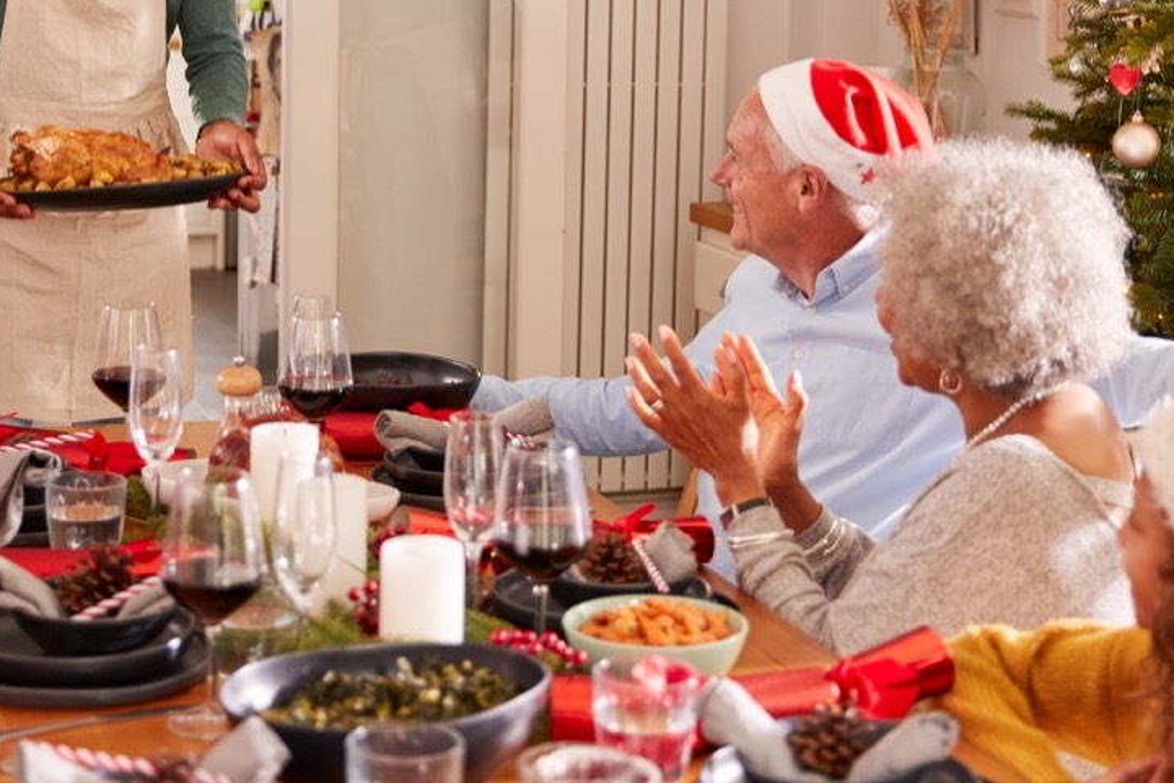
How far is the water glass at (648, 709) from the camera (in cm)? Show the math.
Endpoints: (664, 656), (664, 778)
True size: about 9.3 cm
Size in the image = 778 - 656 = 122 px
Focal length: about 2180 px
Depth = focal length * true size / size in the image = 2180 * 9.3 / 122 = 166.2 cm
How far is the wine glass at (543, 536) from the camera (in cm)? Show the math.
Endpoints: (544, 441), (543, 633)
True size: about 16.9 cm
Size in the image = sqrt((544 - 543)^2 + (633 - 441)^2) = 192 px
Depth = focal length * true size / size in the image = 2180 * 16.9 / 192 = 191.9 cm
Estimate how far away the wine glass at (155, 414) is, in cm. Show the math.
Endpoints: (155, 346), (155, 467)
True size: about 13.1 cm
Size in the image = 467 - 346 = 121 px
Depth = focal length * true size / size in the image = 2180 * 13.1 / 121 = 236.0 cm
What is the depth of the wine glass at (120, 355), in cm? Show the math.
Endpoints: (141, 305), (123, 413)
True size: about 13.0 cm
Size in the image = sqrt((141 - 123)^2 + (413 - 305)^2) = 109 px
Depth = focal length * true size / size in the image = 2180 * 13.0 / 109 = 260.0 cm
